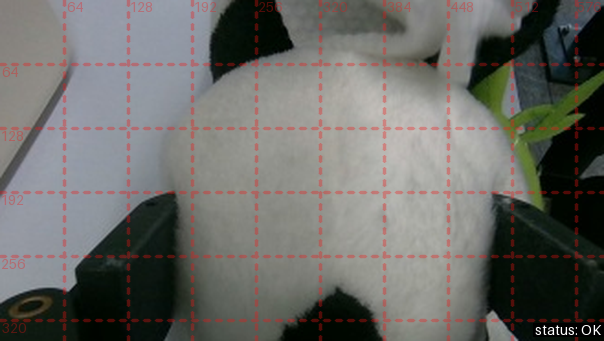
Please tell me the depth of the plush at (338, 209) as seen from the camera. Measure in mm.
69
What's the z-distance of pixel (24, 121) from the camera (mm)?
218
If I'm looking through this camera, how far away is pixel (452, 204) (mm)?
76
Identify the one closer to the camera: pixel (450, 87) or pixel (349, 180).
pixel (349, 180)
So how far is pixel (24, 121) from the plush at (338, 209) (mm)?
221
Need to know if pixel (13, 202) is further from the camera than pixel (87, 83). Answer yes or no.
no
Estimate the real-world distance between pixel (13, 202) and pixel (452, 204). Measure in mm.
229
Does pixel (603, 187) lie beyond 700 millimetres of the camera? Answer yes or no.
no
